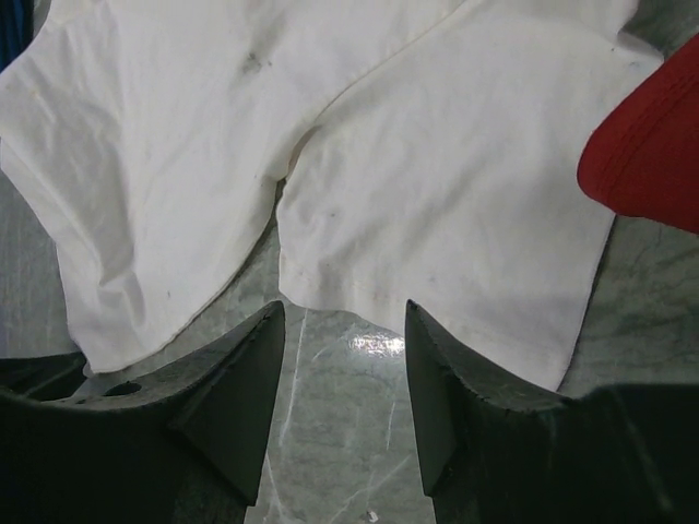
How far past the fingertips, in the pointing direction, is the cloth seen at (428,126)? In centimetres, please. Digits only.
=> 11.0
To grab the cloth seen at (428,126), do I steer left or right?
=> right
